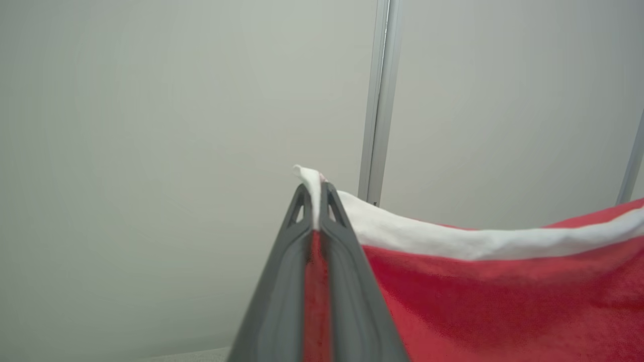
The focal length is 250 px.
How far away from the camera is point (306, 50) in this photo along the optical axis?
402mm

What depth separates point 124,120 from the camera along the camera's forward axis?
13.98 inches

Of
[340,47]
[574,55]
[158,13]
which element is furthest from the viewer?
[574,55]

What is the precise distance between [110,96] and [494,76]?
2.210 feet

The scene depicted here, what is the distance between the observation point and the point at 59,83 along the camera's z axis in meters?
0.323

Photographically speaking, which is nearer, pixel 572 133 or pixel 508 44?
pixel 508 44

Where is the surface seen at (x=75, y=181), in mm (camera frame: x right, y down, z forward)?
(-370, 10, 359)

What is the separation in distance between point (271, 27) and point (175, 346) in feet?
2.031

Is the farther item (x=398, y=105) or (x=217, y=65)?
(x=398, y=105)

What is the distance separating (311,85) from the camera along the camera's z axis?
416mm

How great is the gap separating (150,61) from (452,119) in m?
0.542

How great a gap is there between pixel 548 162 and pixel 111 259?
94.0 cm

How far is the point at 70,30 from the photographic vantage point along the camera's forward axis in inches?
12.14

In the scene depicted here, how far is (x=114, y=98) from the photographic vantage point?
1.129 ft

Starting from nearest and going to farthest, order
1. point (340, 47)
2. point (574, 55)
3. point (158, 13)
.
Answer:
point (158, 13), point (340, 47), point (574, 55)

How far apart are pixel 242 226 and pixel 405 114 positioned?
37.7cm

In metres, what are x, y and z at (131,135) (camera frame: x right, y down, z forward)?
(-0.282, -0.058, 0.363)

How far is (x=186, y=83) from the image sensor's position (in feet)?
1.198

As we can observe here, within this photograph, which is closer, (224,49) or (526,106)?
(224,49)

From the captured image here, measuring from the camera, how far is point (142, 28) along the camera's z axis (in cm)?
32.9

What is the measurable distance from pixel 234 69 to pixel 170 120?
125mm

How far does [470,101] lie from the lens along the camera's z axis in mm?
500

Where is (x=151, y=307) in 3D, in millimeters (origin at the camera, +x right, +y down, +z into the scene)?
(-313, 248, 449)
